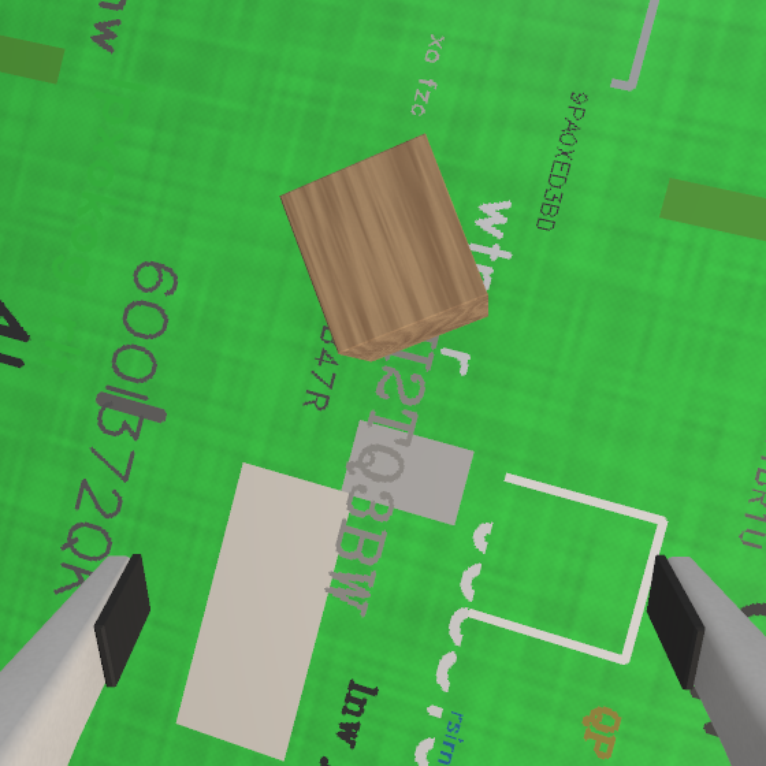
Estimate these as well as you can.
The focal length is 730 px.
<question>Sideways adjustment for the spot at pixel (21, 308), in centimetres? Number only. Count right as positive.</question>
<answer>-15.2</answer>
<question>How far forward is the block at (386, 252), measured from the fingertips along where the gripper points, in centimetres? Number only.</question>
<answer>10.1</answer>
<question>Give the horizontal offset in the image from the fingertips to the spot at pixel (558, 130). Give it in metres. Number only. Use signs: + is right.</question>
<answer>0.059</answer>
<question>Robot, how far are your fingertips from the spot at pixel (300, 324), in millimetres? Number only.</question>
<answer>161</answer>
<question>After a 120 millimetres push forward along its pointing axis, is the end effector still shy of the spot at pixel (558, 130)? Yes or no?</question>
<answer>yes</answer>
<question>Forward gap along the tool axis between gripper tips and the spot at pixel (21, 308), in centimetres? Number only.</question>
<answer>17.3</answer>
